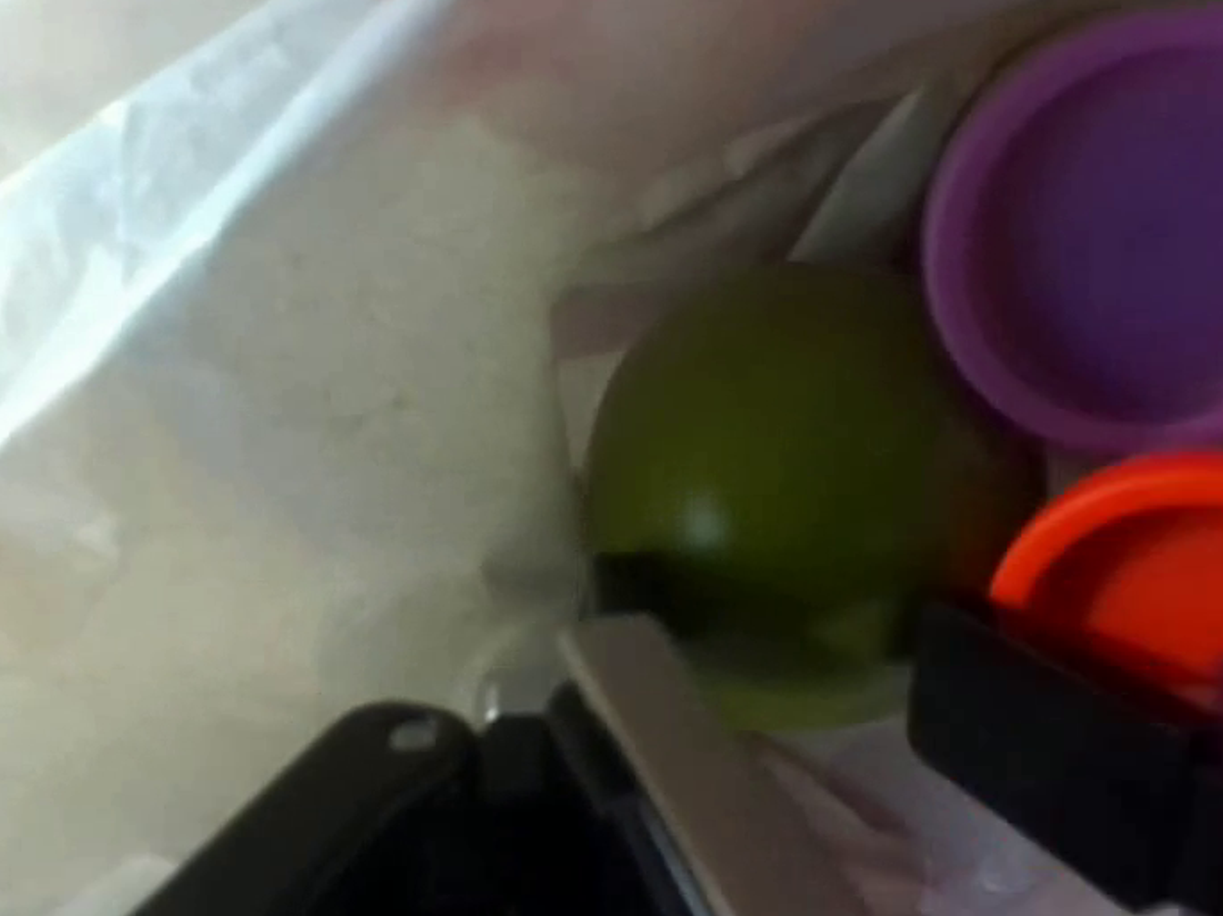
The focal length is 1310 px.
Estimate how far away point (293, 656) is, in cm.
15.6
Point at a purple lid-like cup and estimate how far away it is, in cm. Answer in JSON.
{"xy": [1166, 229], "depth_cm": 13.8}
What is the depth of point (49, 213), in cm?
13.1
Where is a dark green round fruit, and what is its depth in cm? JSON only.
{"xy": [782, 424], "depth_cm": 15.0}
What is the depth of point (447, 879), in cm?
11.2
